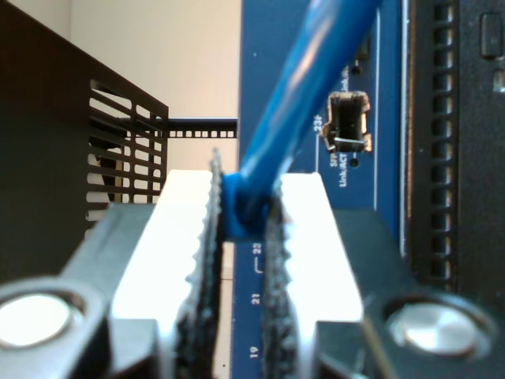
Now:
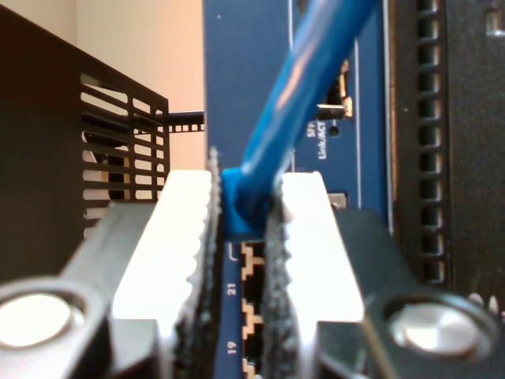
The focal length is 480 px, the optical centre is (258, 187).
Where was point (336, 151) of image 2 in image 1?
[355, 180]
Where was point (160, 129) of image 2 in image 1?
[158, 134]
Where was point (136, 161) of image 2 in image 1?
[136, 166]
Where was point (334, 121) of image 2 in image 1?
[354, 154]
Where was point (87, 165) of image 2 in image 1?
[91, 168]
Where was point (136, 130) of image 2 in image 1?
[137, 135]
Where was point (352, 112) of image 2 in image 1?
[371, 147]
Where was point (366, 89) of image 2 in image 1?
[384, 128]
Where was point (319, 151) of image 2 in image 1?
[340, 179]
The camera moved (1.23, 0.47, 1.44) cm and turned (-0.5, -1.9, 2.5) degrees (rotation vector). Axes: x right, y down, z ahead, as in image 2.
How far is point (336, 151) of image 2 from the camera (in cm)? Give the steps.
Match in image 1: (355, 180)
Lens distortion: small
Without the rotation = (355, 180) rotated by (0.5, 1.9, -2.5) degrees = (371, 171)
Parallax in x = 371 - 336 = 35 px
Pixels from centre = 371 - 258 = 113 px
Depth = (focal length * move right - pixels from centre * move ahead) / parallax = (480 * 1.23 - 113 * 1.44) / 35 = (590.4 - 162.72) / 35 = 427.68 / 35 = 12.2 cm
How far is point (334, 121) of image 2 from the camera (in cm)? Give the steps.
Match in image 1: (354, 154)
Lens distortion: small
Without the rotation = (354, 154) rotated by (0.5, 1.9, -2.5) degrees = (369, 145)
Parallax in x = 369 - 334 = 35 px
Pixels from centre = 369 - 258 = 111 px
Depth = (focal length * move right - pixels from centre * move ahead) / parallax = (480 * 1.23 - 111 * 1.44) / 35 = (590.4 - 159.84) / 35 = 430.56 / 35 = 12.3 cm
